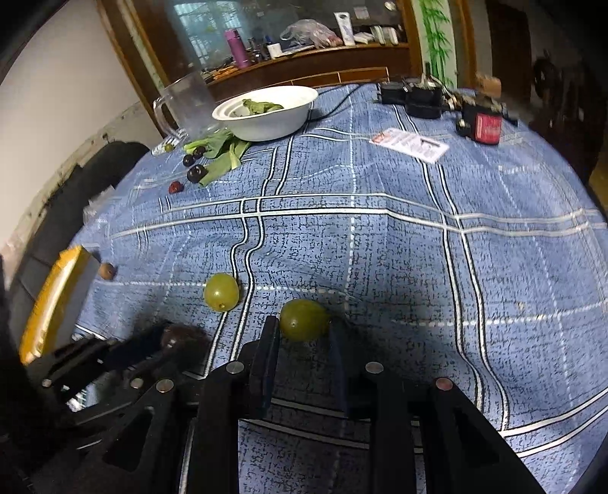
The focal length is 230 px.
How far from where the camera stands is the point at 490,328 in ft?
0.319

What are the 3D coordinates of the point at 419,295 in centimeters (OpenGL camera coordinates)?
(7.0, -2.0, -12.4)

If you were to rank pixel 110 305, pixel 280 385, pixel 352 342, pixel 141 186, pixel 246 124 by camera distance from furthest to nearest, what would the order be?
1. pixel 141 186
2. pixel 246 124
3. pixel 110 305
4. pixel 280 385
5. pixel 352 342

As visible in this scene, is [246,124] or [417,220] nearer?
[417,220]

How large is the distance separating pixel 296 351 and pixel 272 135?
268 millimetres

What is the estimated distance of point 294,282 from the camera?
14.4 cm

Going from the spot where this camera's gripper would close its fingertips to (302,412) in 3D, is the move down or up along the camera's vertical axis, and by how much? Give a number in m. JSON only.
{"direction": "down", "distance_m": 0.042}

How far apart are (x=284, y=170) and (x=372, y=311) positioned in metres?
0.178

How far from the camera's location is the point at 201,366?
13.3 cm

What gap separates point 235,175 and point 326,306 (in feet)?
0.630

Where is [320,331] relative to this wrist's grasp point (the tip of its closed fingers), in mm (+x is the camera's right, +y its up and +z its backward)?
(9, 1, 12)

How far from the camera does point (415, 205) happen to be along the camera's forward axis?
0.506 ft

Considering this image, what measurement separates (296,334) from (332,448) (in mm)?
65

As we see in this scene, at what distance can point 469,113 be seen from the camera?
0.179 m

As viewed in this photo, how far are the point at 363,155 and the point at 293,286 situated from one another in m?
0.163

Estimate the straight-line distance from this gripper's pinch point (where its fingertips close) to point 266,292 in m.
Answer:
0.035

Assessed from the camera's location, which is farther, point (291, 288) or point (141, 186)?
point (141, 186)

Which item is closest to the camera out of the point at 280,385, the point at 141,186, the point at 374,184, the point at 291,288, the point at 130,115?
the point at 280,385

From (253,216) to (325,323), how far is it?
106 mm

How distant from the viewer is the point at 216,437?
0.045 m

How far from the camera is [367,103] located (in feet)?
1.013

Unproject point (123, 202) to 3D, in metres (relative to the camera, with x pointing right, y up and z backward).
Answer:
(-0.341, 0.115, -0.344)

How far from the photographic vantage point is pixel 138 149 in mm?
1016

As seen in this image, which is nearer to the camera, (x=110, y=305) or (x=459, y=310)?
(x=459, y=310)

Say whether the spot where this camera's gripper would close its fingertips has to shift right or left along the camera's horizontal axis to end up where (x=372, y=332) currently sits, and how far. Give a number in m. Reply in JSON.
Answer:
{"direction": "right", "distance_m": 0.038}

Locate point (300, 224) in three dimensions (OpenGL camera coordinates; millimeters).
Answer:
(0, 27, -169)

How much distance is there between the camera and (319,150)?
246 millimetres
